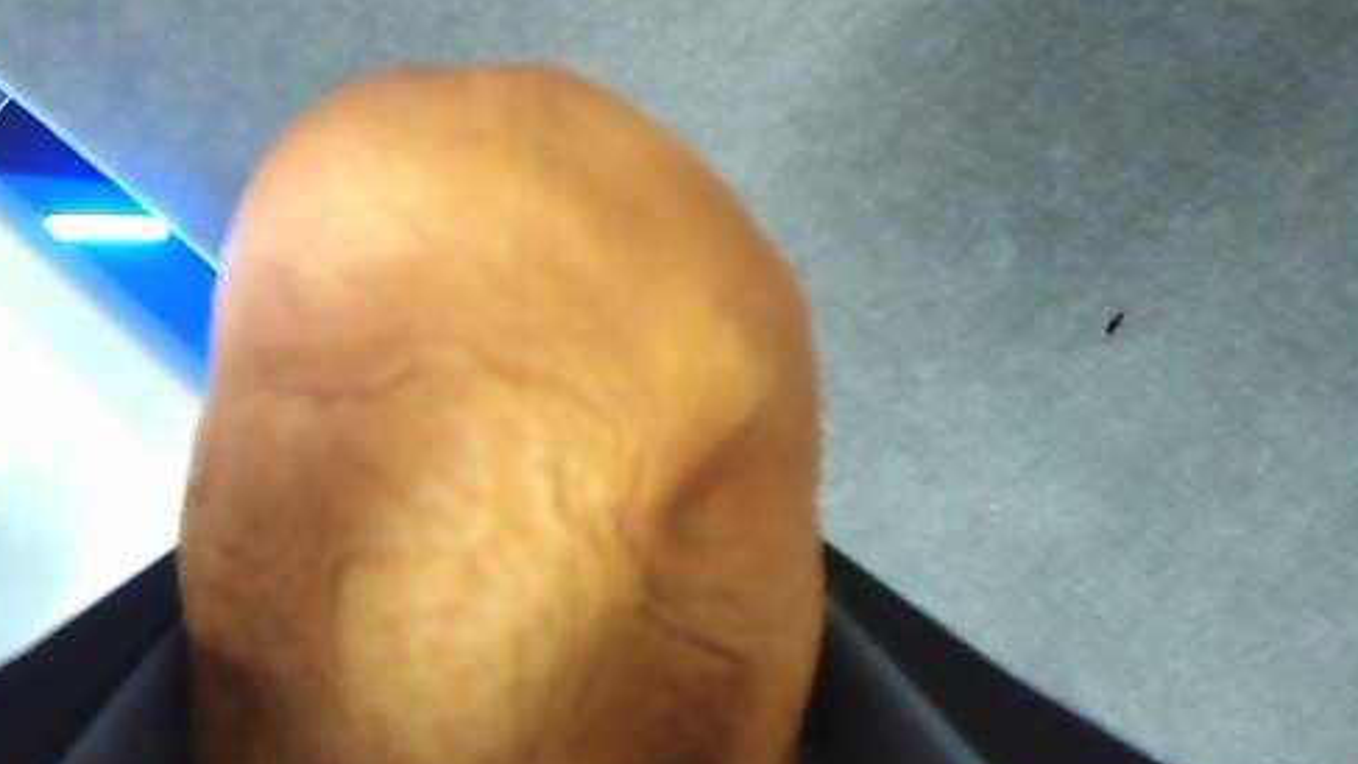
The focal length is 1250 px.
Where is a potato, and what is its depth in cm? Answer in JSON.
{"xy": [500, 531], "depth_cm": 8.5}
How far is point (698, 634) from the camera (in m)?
0.09
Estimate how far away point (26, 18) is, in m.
0.30
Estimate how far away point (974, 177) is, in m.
0.29
